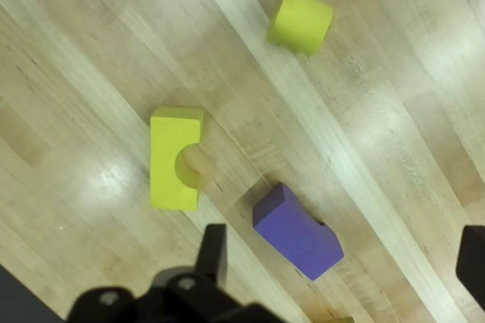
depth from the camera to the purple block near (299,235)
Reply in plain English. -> About 34.9cm from the camera.
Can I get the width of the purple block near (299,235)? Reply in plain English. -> Best guess: 4.0cm.
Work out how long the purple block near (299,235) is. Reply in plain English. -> I'd put the purple block near (299,235) at 8.5cm.
